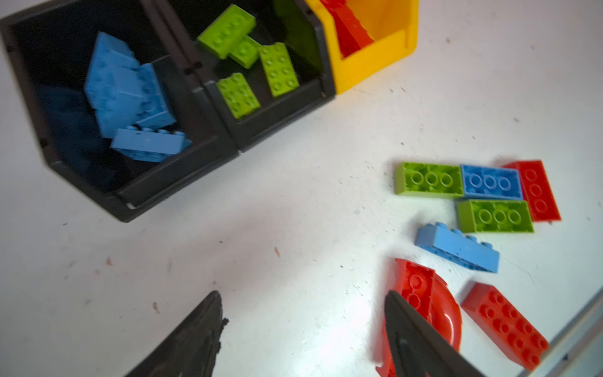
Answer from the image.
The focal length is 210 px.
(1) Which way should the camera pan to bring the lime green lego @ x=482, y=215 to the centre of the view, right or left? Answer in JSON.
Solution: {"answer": "right"}
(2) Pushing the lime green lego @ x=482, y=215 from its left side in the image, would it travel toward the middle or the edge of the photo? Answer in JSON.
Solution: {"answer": "the edge"}
